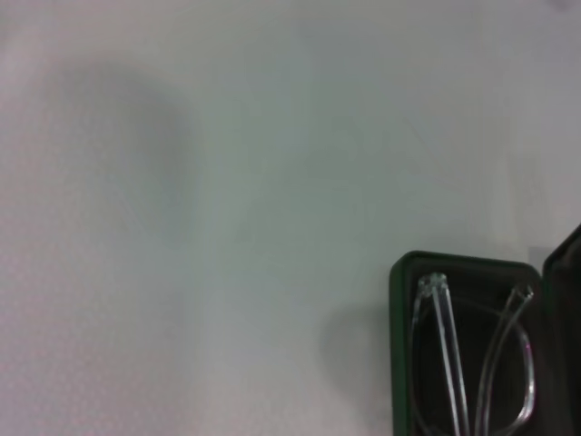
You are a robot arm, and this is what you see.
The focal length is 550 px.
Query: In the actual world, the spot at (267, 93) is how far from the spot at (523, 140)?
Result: 14.0cm
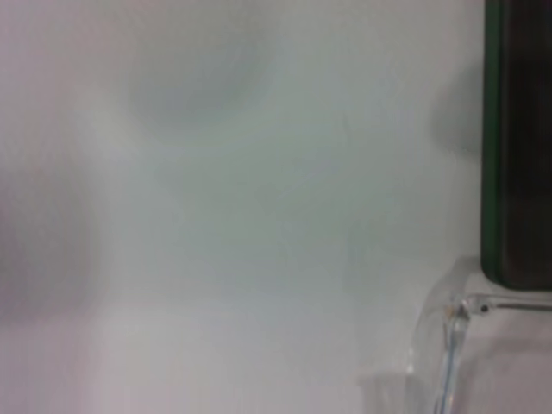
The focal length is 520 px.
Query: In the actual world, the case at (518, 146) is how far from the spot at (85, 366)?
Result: 19.0cm
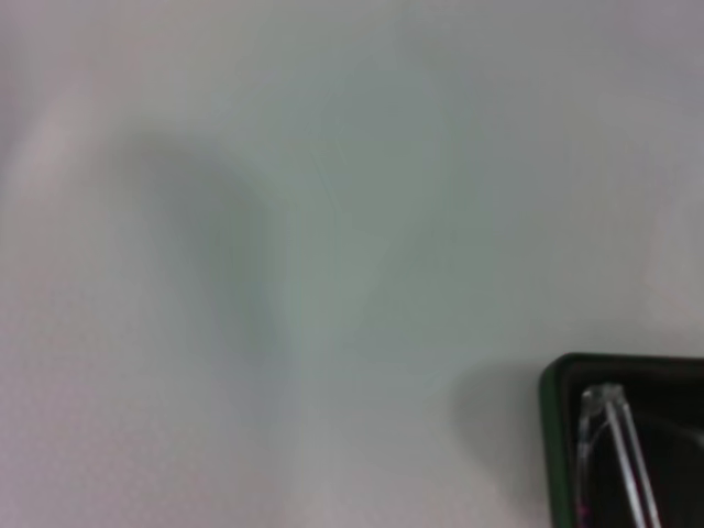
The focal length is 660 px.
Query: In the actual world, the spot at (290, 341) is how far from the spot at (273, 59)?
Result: 12.2cm
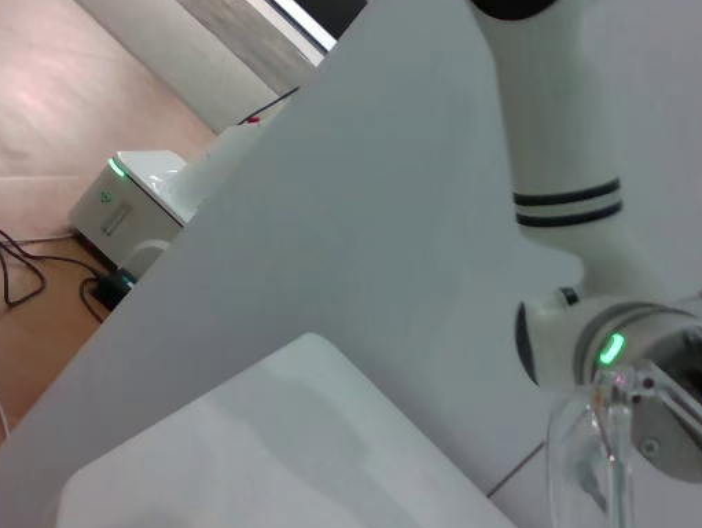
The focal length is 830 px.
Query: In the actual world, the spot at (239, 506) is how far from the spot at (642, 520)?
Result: 42.8cm
